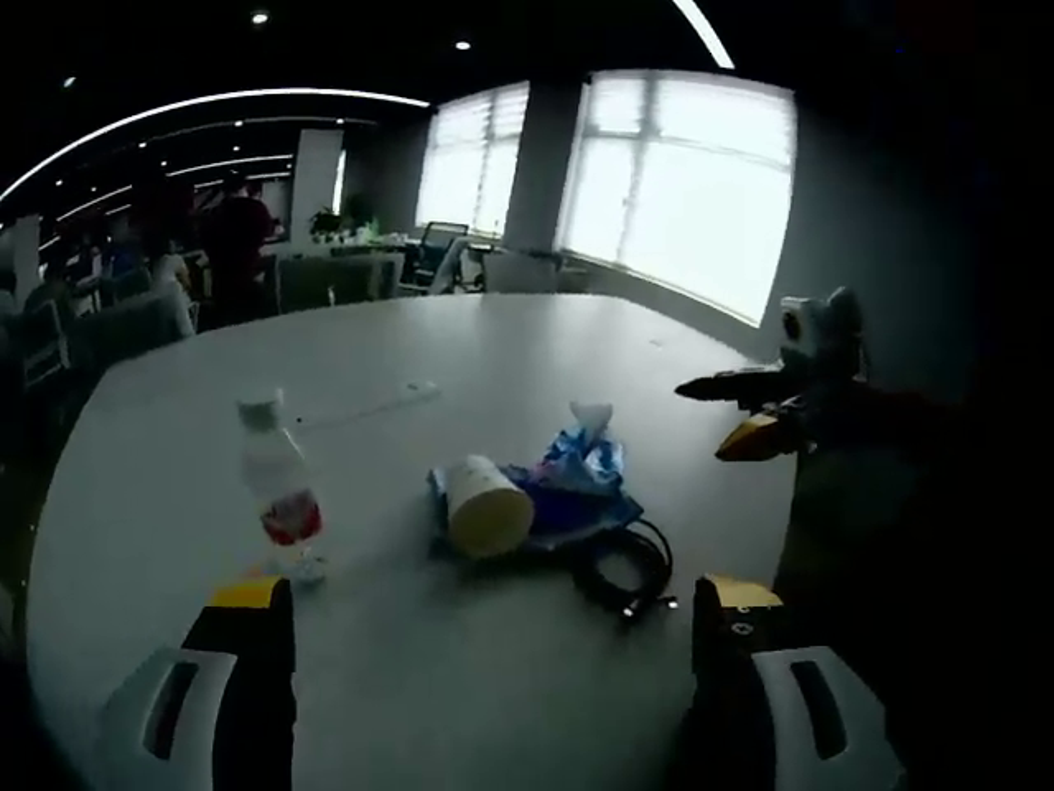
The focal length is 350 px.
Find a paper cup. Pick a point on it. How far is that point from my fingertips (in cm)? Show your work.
Where the fingertips would meet: pixel (510, 549), depth ≈ 12.4 cm
Paper cup: pixel (488, 511), depth ≈ 28.1 cm
Ahead = object depth - fingertip depth = 28.1 - 12.4 = 15.7 cm
Right of the fingertips ≈ -2.2 cm
Down from the fingertips ≈ 3.0 cm
Straight-line distance = √(ahead² + right² + down²) = √(15.7² + (-2.2)² + 3.0²) = 16.1 cm
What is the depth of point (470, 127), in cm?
307.3
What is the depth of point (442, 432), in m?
0.44
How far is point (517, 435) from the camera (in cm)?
45.9
